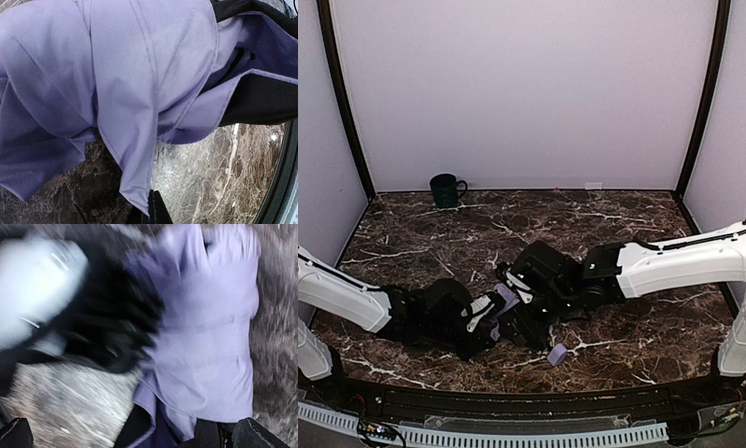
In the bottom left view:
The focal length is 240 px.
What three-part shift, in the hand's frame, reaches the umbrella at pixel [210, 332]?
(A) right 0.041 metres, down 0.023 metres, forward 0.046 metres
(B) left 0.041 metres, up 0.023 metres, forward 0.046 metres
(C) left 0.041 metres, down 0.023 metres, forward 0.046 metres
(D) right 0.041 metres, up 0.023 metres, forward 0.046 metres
D

